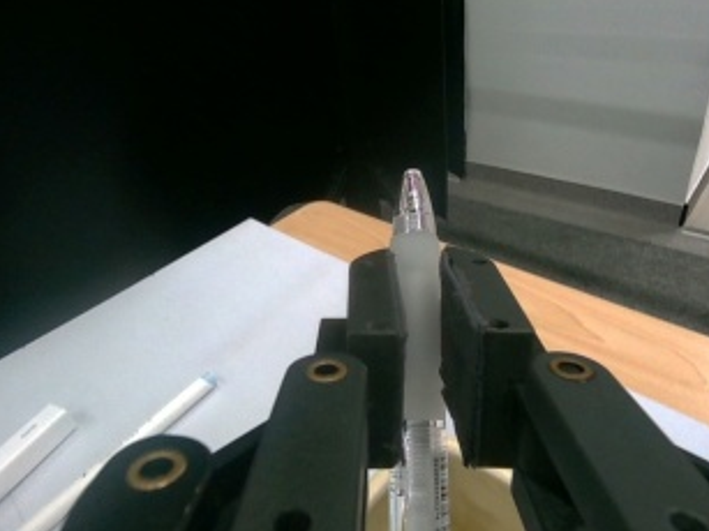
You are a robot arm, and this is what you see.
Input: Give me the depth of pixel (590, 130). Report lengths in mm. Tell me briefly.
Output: Pixel (590, 130) appears at a camera distance of 1529 mm.
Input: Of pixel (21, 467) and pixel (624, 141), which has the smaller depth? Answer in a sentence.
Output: Looking at pixel (21, 467) and pixel (624, 141), what sits nearer the lens is pixel (21, 467).
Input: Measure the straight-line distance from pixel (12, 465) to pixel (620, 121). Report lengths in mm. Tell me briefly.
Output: Pixel (12, 465) and pixel (620, 121) sit about 1613 mm from each other.
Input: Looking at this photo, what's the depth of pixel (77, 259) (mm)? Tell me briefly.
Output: The camera's distance to pixel (77, 259) comes out to 919 mm.
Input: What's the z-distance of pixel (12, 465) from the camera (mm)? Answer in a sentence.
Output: From the viewpoint of this photo, pixel (12, 465) is 320 mm away.
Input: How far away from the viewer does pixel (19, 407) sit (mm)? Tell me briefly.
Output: Pixel (19, 407) is at a depth of 383 mm.
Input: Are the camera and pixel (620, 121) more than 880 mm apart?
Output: yes
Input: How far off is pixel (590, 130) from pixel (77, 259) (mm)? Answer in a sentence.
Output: A straight line from pixel (77, 259) to pixel (590, 130) would be 1435 mm long.
